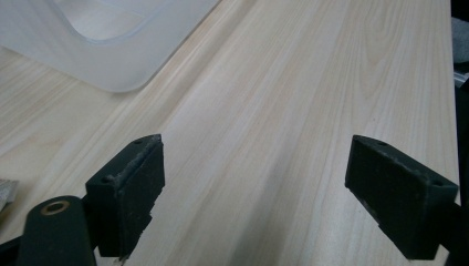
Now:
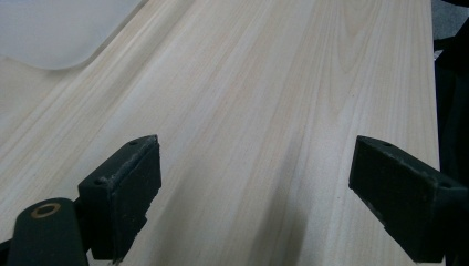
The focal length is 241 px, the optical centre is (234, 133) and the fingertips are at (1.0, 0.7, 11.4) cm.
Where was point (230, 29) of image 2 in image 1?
[262, 58]
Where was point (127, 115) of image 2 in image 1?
[175, 131]
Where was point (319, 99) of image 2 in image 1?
[341, 122]
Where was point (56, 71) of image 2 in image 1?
[119, 93]
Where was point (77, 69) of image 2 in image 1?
[135, 92]
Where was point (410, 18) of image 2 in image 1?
[430, 48]
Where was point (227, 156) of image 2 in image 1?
[259, 170]
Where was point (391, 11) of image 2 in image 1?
[410, 42]
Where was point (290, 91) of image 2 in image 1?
[315, 114]
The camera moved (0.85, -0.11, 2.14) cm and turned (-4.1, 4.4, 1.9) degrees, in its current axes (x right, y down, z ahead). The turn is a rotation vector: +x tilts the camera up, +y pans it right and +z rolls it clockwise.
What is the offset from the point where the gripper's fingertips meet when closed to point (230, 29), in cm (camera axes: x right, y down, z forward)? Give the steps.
Same point in image 1: (262, 58)
Lens distortion: small
Without the rotation = (262, 58) rotated by (4.1, -4.4, -1.9) degrees = (241, 38)
Parallax in x = 241 - 230 = 11 px
Pixels from centre = 241 - 234 = 7 px
Depth = (focal length * move right - pixels from centre * move ahead) / parallax = (241 * 0.85 - 7 * 2.14) / 11 = (204.85 - 14.98) / 11 = 189.87 / 11 = 17.3 cm
Right of the camera = (x - centre x) * depth / focal length = (230 - 234) * 17.3 / 241 = -0.3 cm
Down from the camera = (y - centre y) * depth / focal length = (29 - 133) * 17.3 / 241 = -7.5 cm
From the fingertips = (right, down, depth) - fingertips = (-0.3, -7.5, 17.3) - (1.0, 0.7, 11.4) = (-1.3, -8.2, 5.9) cm
Would closing now pinch that exact spot? no
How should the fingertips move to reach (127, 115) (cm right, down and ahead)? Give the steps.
Same point in image 1: (175, 131)
Lens distortion: small
Without the rotation = (175, 131) rotated by (4.1, -4.4, -1.9) degrees = (154, 116)
Parallax in x = 154 - 127 = 27 px
Pixels from centre = 154 - 234 = -80 px
Depth = (focal length * move right - pixels from centre * move ahead) / parallax = (241 * 0.85 - (-80) * 2.14) / 27 = (204.85 - (-171.2)) / 27 = 376.05 / 27 = 13.9 cm
Right of the camera = (x - centre x) * depth / focal length = (127 - 234) * 13.9 / 241 = -6.2 cm
Down from the camera = (y - centre y) * depth / focal length = (115 - 133) * 13.9 / 241 = -1.0 cm
From the fingertips = (right, down, depth) - fingertips = (-6.2, -1.0, 13.9) - (1.0, 0.7, 11.4) = (-7.2, -1.7, 2.5) cm
Would closing now pinch that exact spot? no
